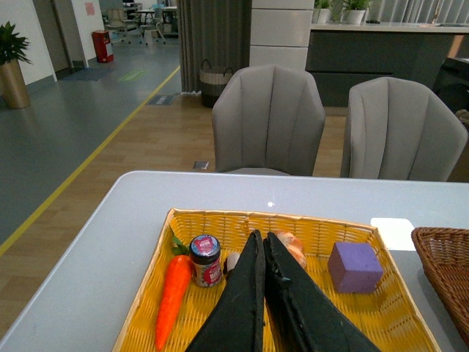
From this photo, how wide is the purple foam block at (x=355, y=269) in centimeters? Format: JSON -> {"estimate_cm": 8.4}
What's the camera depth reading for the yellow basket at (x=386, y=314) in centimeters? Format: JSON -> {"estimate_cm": 42.8}
